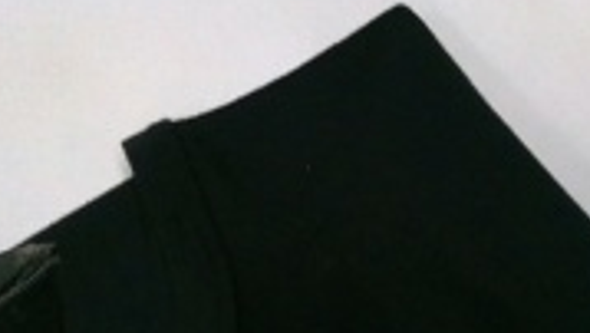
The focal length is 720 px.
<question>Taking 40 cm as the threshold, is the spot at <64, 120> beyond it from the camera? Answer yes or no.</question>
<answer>no</answer>
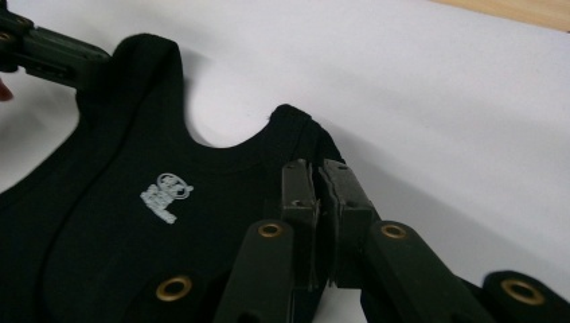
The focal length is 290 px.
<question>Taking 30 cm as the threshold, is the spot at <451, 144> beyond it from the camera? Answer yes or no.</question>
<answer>no</answer>
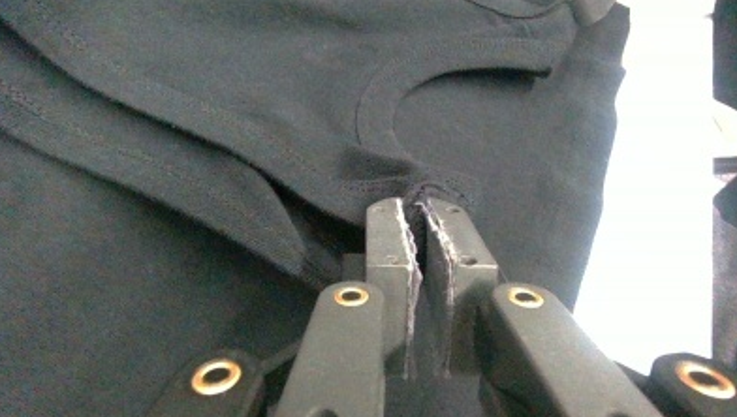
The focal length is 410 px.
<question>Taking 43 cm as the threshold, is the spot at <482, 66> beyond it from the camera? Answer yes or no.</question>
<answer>no</answer>
